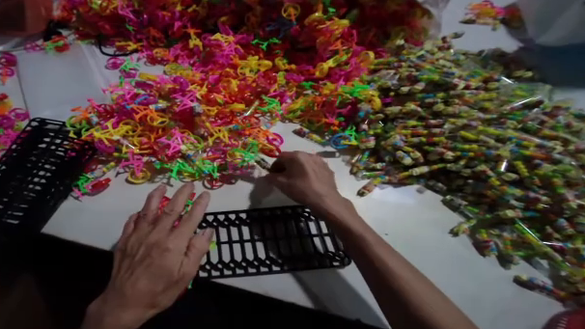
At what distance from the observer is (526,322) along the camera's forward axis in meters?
0.40

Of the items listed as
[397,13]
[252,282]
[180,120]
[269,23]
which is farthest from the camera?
[397,13]

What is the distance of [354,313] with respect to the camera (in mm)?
362

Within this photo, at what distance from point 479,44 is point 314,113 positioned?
1.430 feet

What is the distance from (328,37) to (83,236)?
0.54 meters

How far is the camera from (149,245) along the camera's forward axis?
9.80 inches

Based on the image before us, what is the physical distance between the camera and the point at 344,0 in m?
0.55

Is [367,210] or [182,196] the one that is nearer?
[182,196]

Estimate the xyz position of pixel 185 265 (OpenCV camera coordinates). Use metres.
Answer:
(-0.092, 0.116, 0.248)

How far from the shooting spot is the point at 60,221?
34.6cm

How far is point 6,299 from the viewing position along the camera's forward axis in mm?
421

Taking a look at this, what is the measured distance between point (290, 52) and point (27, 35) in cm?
51.8

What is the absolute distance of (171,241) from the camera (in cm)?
25.6

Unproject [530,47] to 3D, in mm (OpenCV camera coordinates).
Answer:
(444, -297, 708)

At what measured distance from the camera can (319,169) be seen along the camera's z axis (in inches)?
14.26

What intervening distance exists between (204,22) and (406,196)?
537 millimetres

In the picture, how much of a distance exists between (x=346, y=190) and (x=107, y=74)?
50.1 centimetres

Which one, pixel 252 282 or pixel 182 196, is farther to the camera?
pixel 252 282

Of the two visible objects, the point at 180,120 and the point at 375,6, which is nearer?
the point at 180,120

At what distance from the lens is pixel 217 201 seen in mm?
404

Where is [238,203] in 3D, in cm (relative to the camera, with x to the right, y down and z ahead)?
(-7.5, 7.1, 40.8)

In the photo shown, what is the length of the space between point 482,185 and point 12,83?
0.77 metres

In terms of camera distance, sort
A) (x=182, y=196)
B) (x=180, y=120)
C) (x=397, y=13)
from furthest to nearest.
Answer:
(x=397, y=13), (x=180, y=120), (x=182, y=196)
